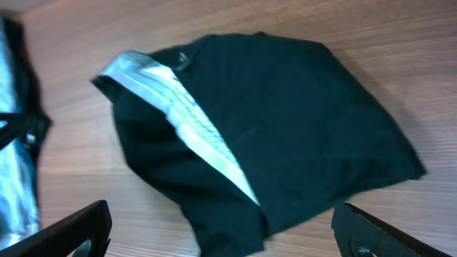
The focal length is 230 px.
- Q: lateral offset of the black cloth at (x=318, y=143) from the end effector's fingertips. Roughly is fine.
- right: 4 in
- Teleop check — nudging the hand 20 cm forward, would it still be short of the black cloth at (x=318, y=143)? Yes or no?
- no
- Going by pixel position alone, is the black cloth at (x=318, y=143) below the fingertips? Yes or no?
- no
